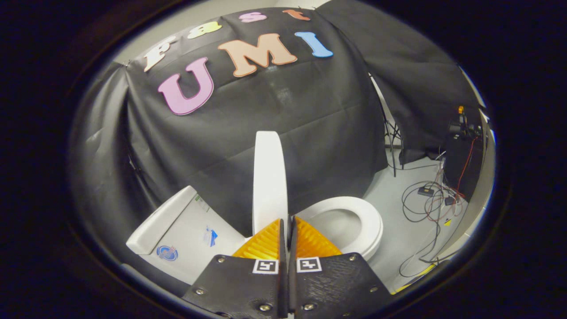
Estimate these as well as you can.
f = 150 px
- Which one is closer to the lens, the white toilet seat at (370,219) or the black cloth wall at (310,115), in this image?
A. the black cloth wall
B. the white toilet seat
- B
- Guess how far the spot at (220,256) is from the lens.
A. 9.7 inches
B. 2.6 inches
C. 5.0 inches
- B
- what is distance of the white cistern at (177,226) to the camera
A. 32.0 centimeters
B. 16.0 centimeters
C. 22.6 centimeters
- C
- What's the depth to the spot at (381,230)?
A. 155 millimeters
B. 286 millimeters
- B
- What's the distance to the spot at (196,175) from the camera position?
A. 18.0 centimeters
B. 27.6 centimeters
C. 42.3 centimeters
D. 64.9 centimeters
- D
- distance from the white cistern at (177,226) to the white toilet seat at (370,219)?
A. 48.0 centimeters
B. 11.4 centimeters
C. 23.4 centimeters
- A
